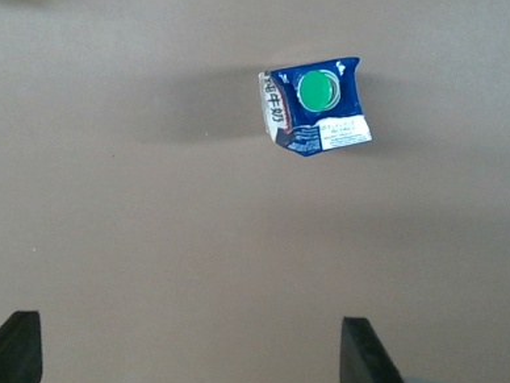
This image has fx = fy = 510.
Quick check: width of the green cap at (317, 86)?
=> 0.031 meters
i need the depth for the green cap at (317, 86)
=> 0.392 meters
